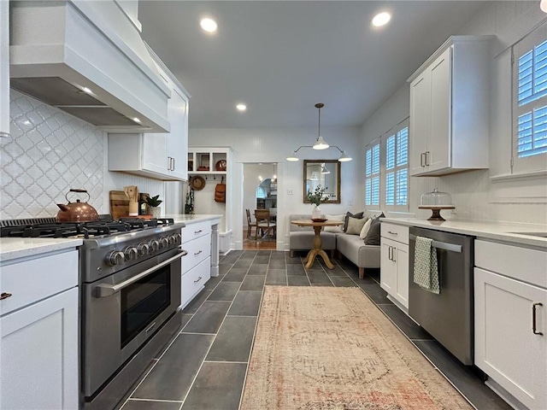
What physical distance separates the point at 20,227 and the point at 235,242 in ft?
14.6

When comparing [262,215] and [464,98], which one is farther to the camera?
[262,215]

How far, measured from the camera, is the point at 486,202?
6.90 feet

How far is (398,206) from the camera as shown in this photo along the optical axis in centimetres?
383

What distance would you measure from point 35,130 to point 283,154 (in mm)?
4534

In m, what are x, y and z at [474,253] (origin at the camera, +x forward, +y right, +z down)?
(1.41, 1.16, 0.28)

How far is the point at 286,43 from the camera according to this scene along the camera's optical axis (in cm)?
264

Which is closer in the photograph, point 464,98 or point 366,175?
point 464,98

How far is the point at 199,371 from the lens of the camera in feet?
4.92

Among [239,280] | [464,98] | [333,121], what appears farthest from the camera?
[333,121]

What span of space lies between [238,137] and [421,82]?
155 inches

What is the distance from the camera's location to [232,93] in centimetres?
391

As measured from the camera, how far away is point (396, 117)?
3869mm

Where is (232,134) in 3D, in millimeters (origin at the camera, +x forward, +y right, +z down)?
(5668, -943, -1638)

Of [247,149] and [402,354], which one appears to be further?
[247,149]

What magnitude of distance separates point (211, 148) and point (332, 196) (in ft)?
9.58

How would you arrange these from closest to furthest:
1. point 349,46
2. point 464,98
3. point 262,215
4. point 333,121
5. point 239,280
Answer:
point 464,98, point 349,46, point 239,280, point 333,121, point 262,215

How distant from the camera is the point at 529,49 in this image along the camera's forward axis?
175cm

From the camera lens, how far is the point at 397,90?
3.78 m

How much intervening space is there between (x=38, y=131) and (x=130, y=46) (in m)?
0.80

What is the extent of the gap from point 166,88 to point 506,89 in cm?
279

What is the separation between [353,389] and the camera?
134 centimetres

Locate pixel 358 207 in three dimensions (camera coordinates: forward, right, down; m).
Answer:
(5.60, 1.95, 0.05)
